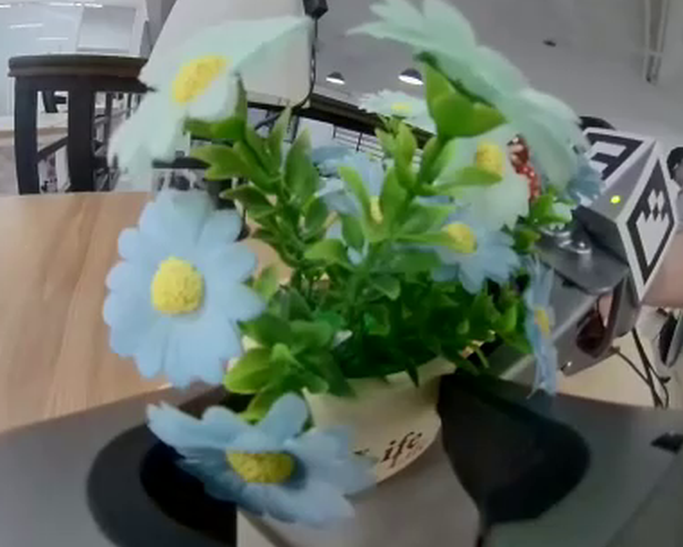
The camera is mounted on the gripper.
1. Figure out whether the point at [199, 13] or the point at [106, 228] is nearer the camera.
a: the point at [106, 228] b: the point at [199, 13]
b
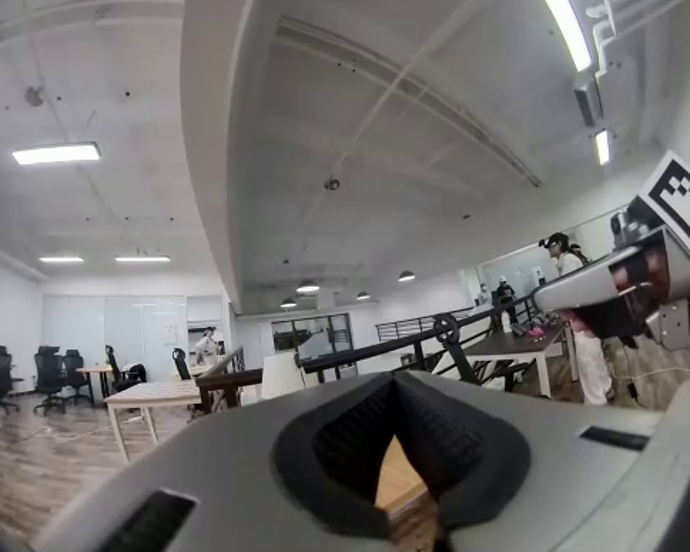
2. Figure out whether the point at [231, 394] or the point at [518, 137] is nearer the camera.
a: the point at [518, 137] b: the point at [231, 394]
b
